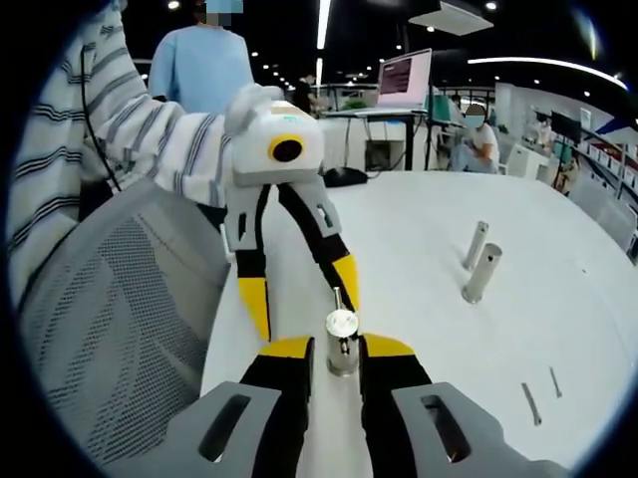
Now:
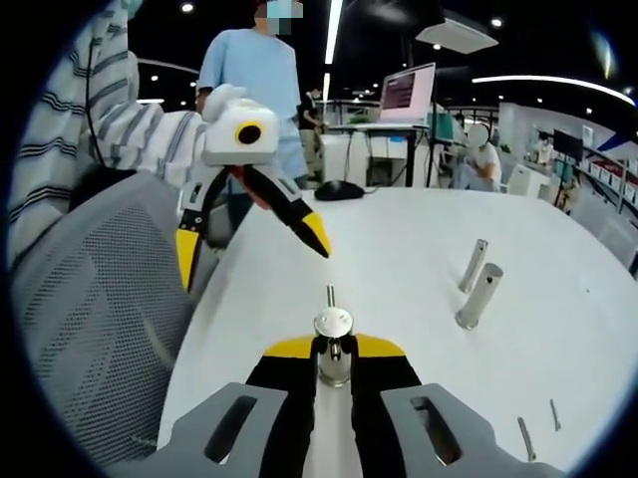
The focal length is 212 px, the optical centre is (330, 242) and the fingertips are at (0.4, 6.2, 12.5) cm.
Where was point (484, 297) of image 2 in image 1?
[486, 274]
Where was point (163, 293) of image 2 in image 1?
[183, 293]
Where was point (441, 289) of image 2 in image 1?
[445, 267]
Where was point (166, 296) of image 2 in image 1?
[186, 296]
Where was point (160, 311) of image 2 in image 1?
[183, 312]
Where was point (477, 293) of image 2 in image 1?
[479, 271]
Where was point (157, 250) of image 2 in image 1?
[172, 253]
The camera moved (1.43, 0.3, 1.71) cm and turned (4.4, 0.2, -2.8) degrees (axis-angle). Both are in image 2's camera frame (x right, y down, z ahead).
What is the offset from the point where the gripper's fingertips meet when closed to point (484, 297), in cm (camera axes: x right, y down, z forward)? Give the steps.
Same point in image 1: (486, 274)
Lens distortion: too large to triangulate
Estimated depth ≈ 13.8 cm
Right of the camera ≈ 13.0 cm
Down from the camera ≈ 4.6 cm
Offset = (right, down, depth) - fingertips = (13.0, 4.6, 13.8) - (0.4, 6.2, 12.5) = (12.6, -1.6, 1.3) cm
Between the fingers? no
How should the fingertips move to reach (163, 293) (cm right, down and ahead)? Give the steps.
Same point in image 1: (183, 293)
Lens distortion: too large to triangulate
Estimated depth ≈ 16.4 cm
Right of the camera ≈ -17.2 cm
Down from the camera ≈ 5.3 cm
Offset = (right, down, depth) - fingertips = (-17.2, 5.3, 16.4) - (0.4, 6.2, 12.5) = (-17.6, -0.9, 3.9) cm
Between the fingers? no
